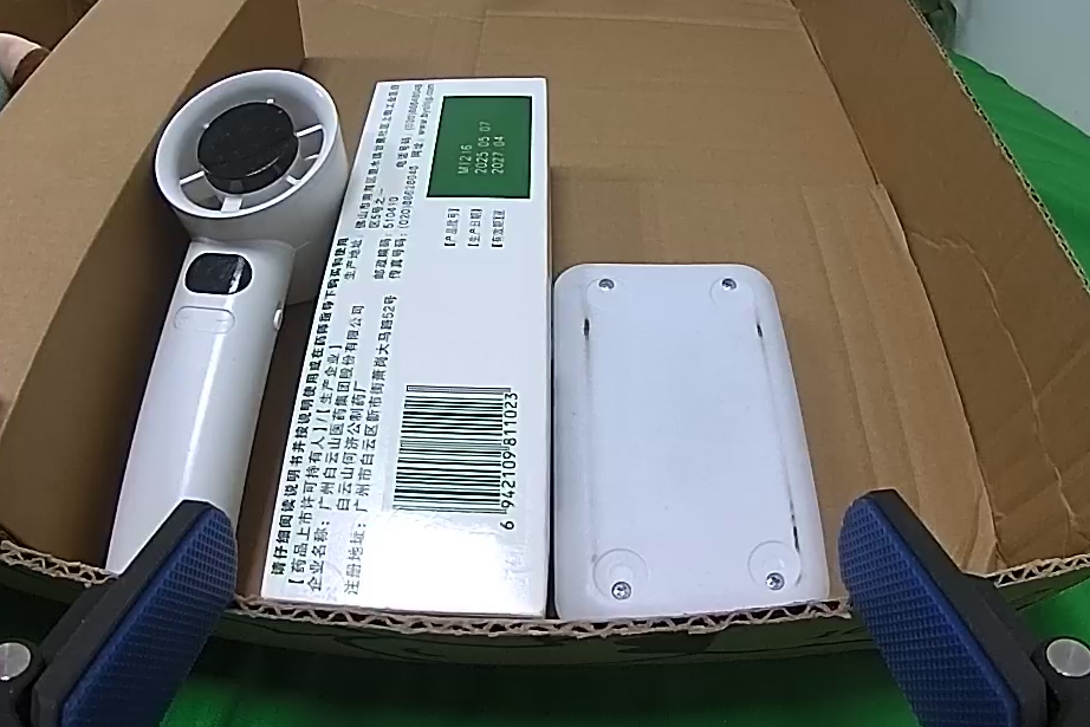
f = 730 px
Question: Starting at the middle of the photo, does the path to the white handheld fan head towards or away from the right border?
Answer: away from

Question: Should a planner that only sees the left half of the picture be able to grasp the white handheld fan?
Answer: yes

